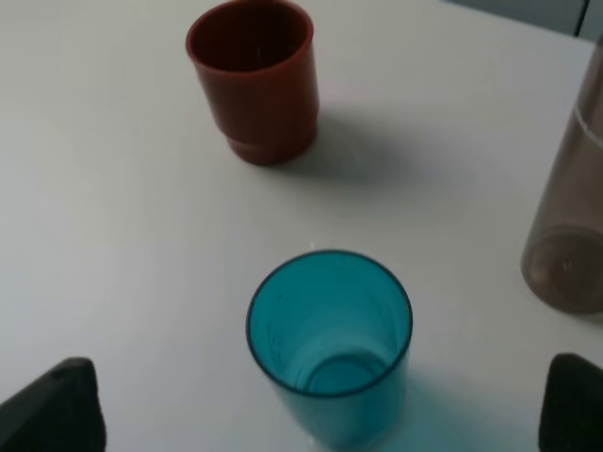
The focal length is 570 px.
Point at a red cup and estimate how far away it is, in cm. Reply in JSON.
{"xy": [248, 47], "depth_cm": 40.7}
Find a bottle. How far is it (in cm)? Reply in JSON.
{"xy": [562, 261], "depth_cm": 29.7}
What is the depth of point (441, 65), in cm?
46.9
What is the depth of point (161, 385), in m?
0.33
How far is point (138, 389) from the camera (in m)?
0.33
